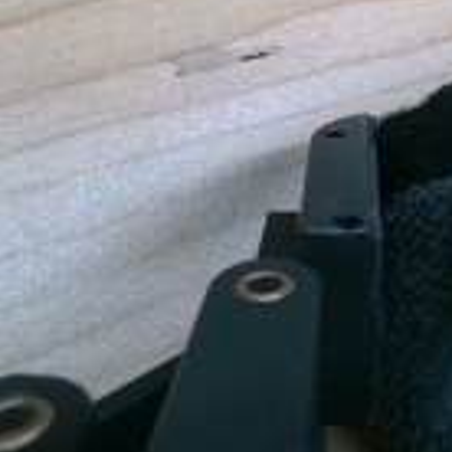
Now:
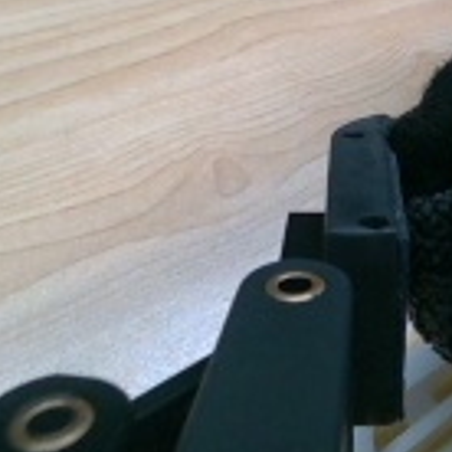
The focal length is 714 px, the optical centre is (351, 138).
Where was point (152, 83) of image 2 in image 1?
out of view
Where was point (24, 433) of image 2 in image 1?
on the gripper
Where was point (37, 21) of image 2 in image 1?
out of view
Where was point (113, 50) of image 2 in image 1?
out of view
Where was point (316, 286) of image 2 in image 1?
on the gripper
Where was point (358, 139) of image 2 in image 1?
on the gripper
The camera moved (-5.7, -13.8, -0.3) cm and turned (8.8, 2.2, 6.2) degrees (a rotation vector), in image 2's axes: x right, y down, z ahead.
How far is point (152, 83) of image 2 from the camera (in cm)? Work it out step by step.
Match in image 1: out of view, so can't triangulate
Depth ≈ 24.0 cm
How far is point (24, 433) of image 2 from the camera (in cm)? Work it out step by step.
Match in image 1: it moves with the camera, so can't triangulate
Depth ≈ 5.4 cm
